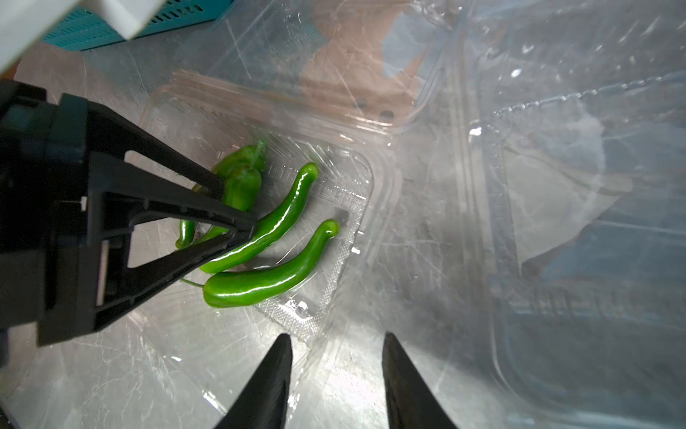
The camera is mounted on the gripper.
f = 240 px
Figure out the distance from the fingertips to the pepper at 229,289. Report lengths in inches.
3.7in
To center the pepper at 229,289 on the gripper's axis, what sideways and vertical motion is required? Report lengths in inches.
left: 2.8in, down: 1.1in
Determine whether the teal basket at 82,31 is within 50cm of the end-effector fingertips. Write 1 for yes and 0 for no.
1
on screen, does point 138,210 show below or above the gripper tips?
above
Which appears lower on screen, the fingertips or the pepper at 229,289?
the fingertips
